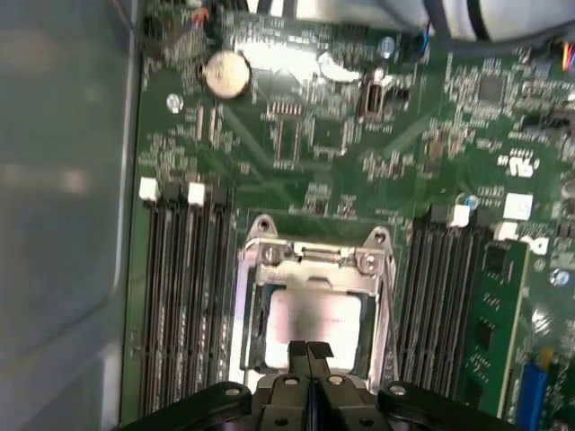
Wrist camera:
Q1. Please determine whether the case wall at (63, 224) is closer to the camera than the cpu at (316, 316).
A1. Yes

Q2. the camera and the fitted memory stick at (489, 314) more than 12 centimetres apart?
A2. Yes

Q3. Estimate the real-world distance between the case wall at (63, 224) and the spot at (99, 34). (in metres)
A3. About 0.071 metres

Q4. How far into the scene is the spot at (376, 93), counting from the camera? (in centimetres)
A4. About 15.5 centimetres

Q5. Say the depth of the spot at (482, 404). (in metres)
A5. About 0.158 metres

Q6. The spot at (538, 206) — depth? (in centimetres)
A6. About 17.4 centimetres

